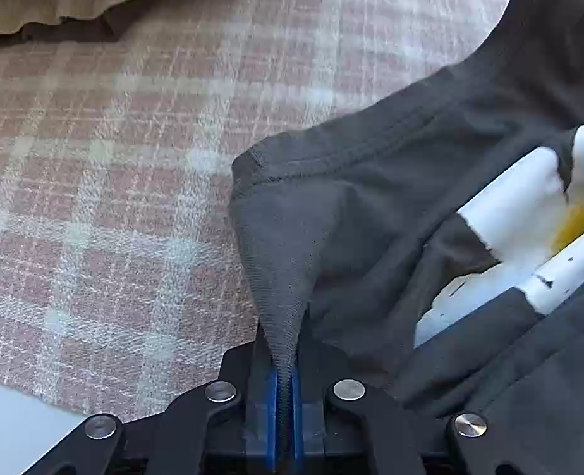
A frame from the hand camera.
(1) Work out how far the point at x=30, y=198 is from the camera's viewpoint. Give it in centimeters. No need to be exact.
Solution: 18 cm
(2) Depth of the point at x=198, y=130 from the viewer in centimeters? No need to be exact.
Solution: 20 cm
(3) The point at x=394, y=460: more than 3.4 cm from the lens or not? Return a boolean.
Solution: True
